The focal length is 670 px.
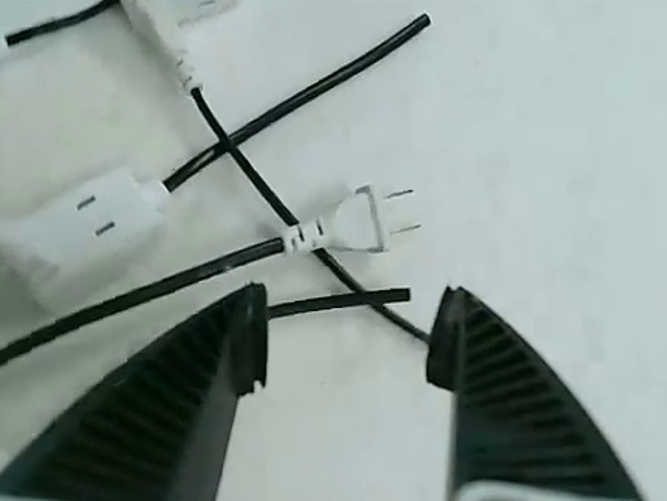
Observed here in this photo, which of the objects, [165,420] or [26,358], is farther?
[26,358]

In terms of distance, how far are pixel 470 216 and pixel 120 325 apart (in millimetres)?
132

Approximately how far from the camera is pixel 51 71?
0.828 ft

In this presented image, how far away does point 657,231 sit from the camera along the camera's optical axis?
0.262 metres

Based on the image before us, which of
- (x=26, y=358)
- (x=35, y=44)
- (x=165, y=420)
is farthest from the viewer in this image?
(x=35, y=44)

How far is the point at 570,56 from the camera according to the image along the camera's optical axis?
0.282m

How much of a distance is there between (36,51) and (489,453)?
0.778ft

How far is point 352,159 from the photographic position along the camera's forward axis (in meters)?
0.255

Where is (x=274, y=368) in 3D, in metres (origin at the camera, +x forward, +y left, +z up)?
(0.228, 0.020, -0.040)

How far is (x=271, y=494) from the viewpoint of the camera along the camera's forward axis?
216 mm

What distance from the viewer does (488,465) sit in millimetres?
87

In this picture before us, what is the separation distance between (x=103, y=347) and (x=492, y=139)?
0.164 metres

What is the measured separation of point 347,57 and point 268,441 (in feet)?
0.494

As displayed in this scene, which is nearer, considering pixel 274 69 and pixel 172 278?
pixel 172 278

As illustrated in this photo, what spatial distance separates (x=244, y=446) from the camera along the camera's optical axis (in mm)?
219

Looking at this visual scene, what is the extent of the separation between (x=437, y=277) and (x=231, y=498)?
102mm

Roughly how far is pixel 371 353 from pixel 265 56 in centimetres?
12.4

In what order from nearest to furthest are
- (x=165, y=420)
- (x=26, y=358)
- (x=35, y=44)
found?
(x=165, y=420) < (x=26, y=358) < (x=35, y=44)

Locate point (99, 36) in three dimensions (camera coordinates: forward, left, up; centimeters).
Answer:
(26.0, 9.2, 8.4)

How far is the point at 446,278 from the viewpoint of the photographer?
246 millimetres

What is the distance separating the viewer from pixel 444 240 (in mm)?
250

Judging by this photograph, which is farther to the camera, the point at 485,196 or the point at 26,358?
the point at 485,196

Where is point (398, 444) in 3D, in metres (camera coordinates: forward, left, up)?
(0.226, -0.021, -0.064)
